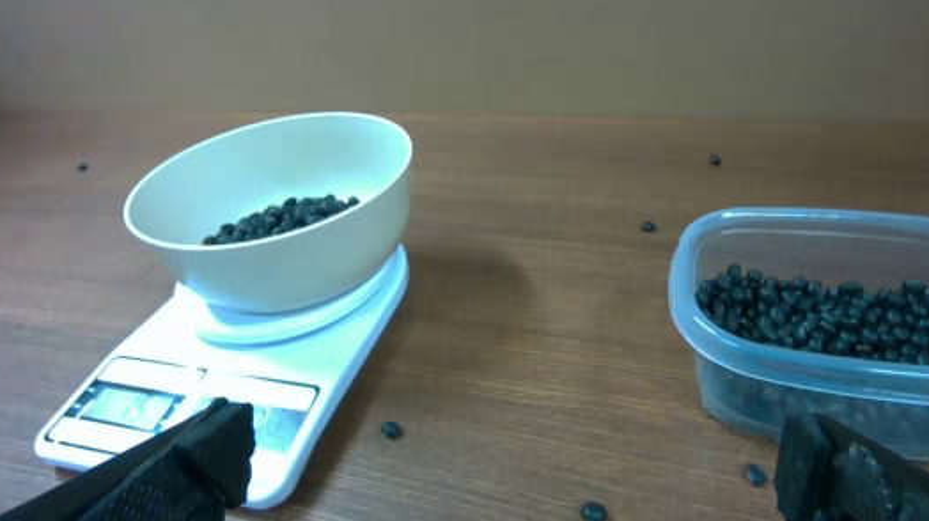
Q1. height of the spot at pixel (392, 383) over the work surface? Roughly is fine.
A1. Its height is 0 cm.

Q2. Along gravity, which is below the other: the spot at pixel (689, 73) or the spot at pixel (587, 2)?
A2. The spot at pixel (689, 73) is lower.

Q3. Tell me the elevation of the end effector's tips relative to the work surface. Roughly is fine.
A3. I'd estimate 17 cm.

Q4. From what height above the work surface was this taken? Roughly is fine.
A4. It's 26 cm up.

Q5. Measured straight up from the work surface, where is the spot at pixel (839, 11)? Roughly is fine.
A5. Its height is 10 cm.

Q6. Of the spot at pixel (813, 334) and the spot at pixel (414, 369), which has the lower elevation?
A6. It's the spot at pixel (414, 369).

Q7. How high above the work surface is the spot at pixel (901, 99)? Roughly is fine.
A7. It's 2 cm up.

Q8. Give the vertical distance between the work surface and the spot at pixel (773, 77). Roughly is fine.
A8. Its height is 4 cm.

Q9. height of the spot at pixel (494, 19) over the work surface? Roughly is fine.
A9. Its height is 10 cm.

